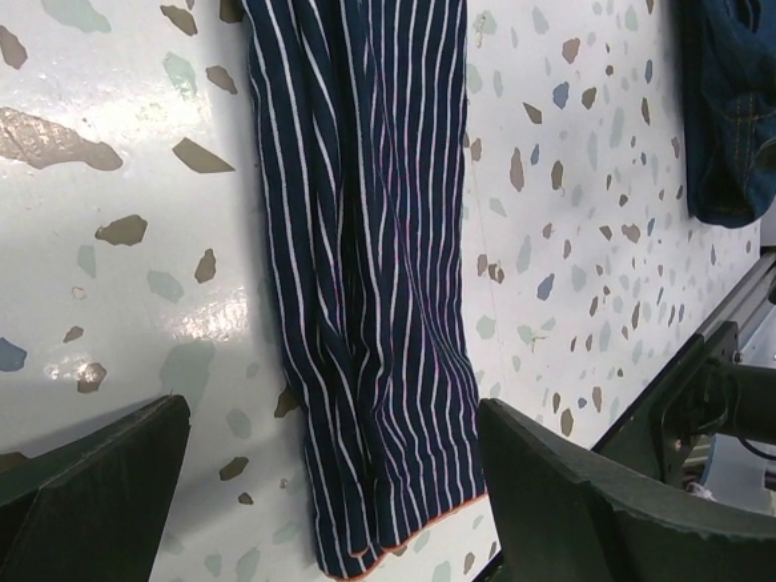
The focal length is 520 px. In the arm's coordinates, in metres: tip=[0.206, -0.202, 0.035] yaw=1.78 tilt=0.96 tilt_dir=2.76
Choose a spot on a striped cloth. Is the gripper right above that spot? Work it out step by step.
Striped cloth: pixel (357, 79)
Where the gripper would land: (272, 389)
Error right in the picture ~ 0.010 m
Error up in the picture ~ 0.094 m
Picture right, in the arm's axes = (cos(yaw), sin(yaw)) = (cos(1.78), sin(1.78)) = (-0.208, 0.978)
Picture up, in the arm's axes = (-sin(yaw), cos(yaw)) = (-0.978, -0.208)
Move = error right * picture right + error up * picture up = 0.010 * (-0.208, 0.978) + 0.094 * (-0.978, -0.208) = (-0.094, -0.010) m
Target = tip + move = (0.206, -0.202) + (-0.094, -0.010) = (0.112, -0.212) m
Length of the move = sqrt((-0.094)**2 + (-0.010)**2) = 0.095 m
Lined up (within 0.02 m)? 0.095 >= 0.02, so no
